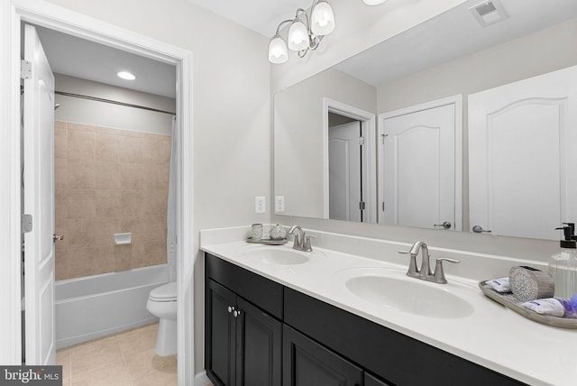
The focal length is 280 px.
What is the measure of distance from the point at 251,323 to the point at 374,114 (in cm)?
118

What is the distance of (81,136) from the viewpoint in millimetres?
2633

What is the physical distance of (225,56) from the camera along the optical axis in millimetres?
1821

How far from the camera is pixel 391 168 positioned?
53.5 inches

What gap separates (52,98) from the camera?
5.89ft

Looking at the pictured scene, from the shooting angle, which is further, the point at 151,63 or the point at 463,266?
the point at 151,63

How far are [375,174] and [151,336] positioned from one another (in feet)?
7.50

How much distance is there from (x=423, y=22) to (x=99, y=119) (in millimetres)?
2882

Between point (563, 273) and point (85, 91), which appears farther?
point (85, 91)

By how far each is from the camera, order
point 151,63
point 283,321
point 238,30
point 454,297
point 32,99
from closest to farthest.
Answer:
point 454,297, point 283,321, point 32,99, point 238,30, point 151,63

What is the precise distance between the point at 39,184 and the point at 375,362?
5.67 ft

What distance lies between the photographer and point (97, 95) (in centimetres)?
272

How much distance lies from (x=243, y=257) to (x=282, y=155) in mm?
806

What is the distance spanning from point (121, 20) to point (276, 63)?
2.96ft

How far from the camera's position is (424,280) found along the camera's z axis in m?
1.07

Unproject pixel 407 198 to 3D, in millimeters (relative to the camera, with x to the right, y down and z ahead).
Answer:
(560, 28, 1308)

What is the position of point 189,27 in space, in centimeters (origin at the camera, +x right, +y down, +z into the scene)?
(-60, -100, 167)

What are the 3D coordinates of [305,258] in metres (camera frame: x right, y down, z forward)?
(0.09, 0.36, 1.54)

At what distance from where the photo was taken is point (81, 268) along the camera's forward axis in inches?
103

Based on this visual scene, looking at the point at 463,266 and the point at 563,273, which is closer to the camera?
the point at 563,273

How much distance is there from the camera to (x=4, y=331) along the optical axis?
1188 millimetres

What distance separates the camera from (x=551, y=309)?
2.30 feet

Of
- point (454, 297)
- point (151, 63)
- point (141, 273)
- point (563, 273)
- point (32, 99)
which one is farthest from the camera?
point (141, 273)
